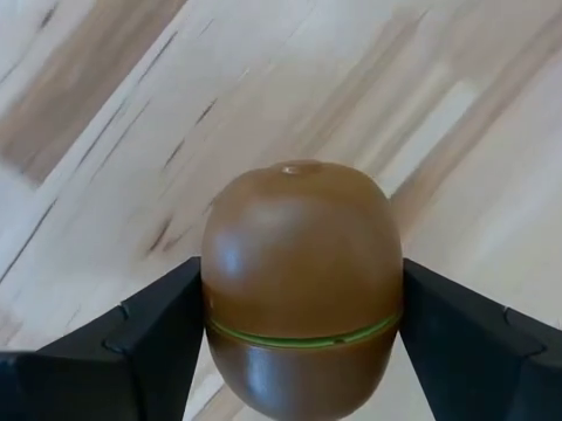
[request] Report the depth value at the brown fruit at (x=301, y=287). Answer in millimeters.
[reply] The depth is 78 mm.
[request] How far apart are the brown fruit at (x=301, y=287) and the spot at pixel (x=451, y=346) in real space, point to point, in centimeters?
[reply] 3.1 cm
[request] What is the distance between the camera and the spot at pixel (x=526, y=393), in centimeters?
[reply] It's about 5.7 cm away.
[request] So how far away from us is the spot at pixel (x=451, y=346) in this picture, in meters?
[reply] Close to 0.074 m.
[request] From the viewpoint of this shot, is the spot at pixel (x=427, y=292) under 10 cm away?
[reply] Yes.
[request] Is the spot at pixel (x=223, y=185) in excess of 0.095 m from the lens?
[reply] Yes.
